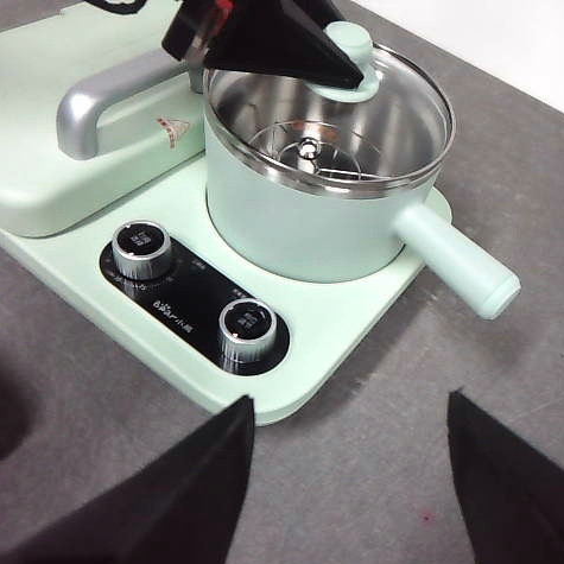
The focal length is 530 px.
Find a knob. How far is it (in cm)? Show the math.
Position in the image: (141, 244)
Edge pixels: (142, 221), (142, 279)
Size in the image = 279 - 221 = 58 px
True size ≈ 3.6 cm
Depth = focal length * true size / size in the image = 530 * 3.6 / 58 = 32.9 cm
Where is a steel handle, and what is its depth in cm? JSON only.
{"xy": [115, 83], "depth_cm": 32.9}
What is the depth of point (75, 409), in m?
0.333
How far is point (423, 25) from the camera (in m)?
0.725
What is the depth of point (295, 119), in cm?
34.7
